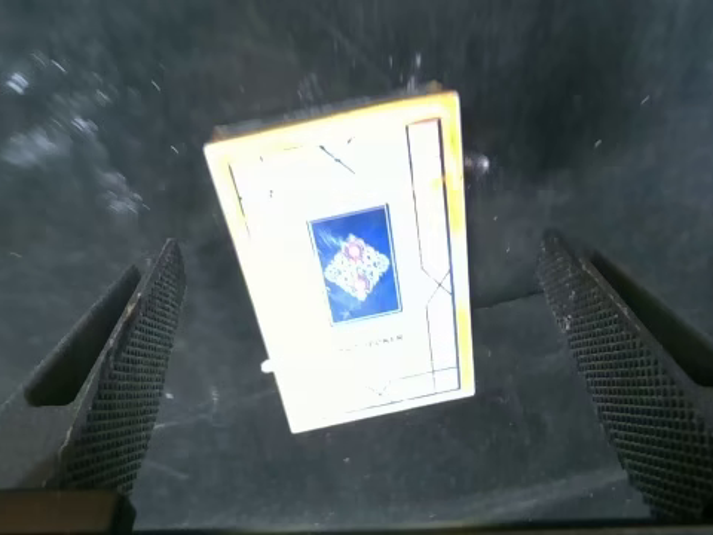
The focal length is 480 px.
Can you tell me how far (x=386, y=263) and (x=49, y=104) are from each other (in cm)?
9.0

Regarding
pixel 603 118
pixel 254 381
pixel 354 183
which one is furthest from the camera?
pixel 254 381

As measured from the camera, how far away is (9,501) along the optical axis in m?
0.058

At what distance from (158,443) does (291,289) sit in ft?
0.279

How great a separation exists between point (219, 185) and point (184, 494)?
0.127 metres

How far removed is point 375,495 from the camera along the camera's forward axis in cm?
19.3

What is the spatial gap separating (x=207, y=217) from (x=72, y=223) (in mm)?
35

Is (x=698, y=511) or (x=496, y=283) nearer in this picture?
(x=698, y=511)

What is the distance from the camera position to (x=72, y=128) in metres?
0.111

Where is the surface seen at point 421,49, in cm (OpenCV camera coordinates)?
(1.6, -5.3, 11.8)

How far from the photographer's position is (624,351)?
8.9cm

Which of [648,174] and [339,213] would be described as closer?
[339,213]

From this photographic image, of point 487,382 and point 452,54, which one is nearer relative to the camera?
point 452,54

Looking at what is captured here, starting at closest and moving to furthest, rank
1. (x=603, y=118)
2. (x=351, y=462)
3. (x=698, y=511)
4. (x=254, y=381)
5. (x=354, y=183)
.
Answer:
(x=698, y=511)
(x=354, y=183)
(x=603, y=118)
(x=254, y=381)
(x=351, y=462)

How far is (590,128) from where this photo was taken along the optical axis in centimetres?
13.5

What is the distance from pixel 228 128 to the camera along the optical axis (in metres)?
0.118

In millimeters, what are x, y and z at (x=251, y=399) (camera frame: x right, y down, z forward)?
(-35, 44, 159)

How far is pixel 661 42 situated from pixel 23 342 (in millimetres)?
194

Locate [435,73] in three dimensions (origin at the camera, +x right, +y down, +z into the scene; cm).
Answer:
(2.0, -4.8, 12.1)

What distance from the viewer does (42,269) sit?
4.96 inches

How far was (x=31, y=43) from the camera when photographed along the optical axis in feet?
0.334

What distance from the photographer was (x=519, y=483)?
0.204 meters

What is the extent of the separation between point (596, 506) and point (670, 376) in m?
0.179
